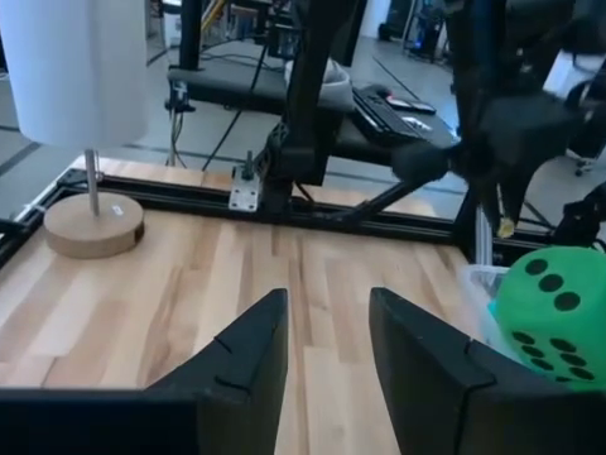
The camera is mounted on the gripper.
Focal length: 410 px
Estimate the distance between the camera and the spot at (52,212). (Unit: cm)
60.1 centimetres
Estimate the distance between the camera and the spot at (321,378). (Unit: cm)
47.5 centimetres
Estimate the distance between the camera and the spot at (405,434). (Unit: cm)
8.3 centimetres
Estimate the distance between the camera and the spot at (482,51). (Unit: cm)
33.1 centimetres
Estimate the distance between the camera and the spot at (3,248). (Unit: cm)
54.5 centimetres
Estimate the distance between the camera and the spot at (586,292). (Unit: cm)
29.0 centimetres
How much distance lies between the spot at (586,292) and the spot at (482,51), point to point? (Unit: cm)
20.0 centimetres
